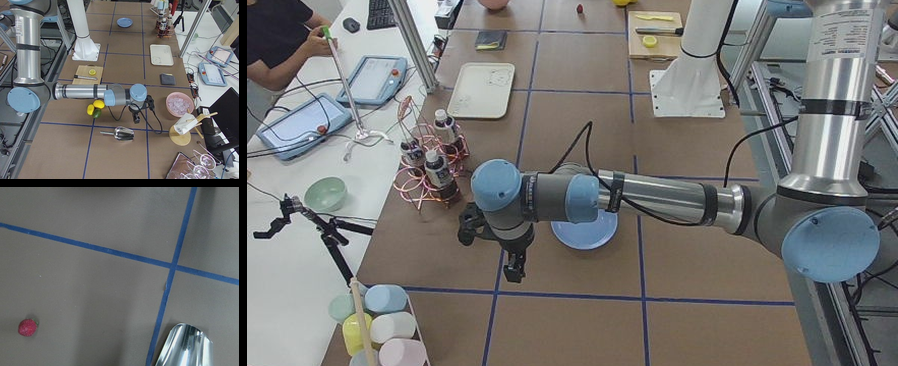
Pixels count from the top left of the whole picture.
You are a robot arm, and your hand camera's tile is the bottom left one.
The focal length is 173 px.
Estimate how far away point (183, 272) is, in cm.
30.7
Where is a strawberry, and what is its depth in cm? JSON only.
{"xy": [28, 327], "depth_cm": 31.1}
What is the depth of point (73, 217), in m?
0.33
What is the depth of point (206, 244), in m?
0.30
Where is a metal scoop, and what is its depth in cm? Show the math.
Pixel: (185, 345)
Opposite edges: (164, 344), (212, 344)
Span in pixels = 212 - 164 = 48 px
True span ≈ 8.3 cm
Depth = focal length × true span / span in pixels = 173 × 8.3 / 48 = 29.9 cm
